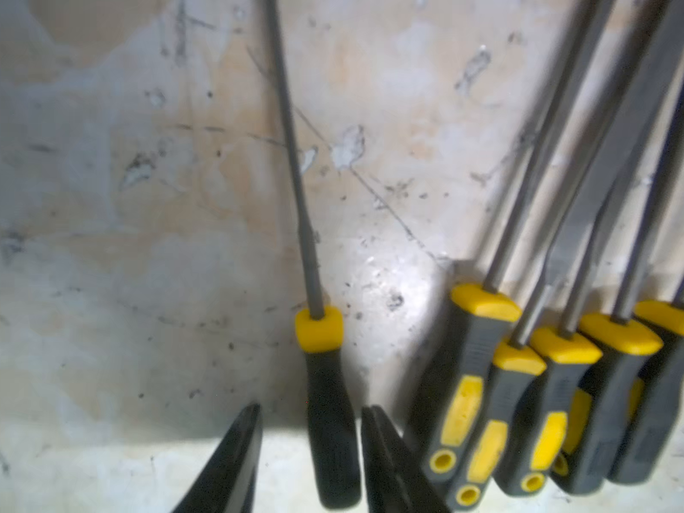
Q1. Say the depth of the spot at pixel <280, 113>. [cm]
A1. 6.6 cm

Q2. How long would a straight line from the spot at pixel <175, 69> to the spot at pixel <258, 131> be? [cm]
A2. 2.1 cm

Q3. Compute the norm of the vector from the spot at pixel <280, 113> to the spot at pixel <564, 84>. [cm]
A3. 6.8 cm

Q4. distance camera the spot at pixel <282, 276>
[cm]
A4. 7.8 cm

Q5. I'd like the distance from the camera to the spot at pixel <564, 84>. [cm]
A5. 7.4 cm

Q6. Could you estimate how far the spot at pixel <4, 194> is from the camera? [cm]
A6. 6.0 cm

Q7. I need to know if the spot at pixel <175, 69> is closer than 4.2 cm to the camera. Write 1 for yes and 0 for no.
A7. 0

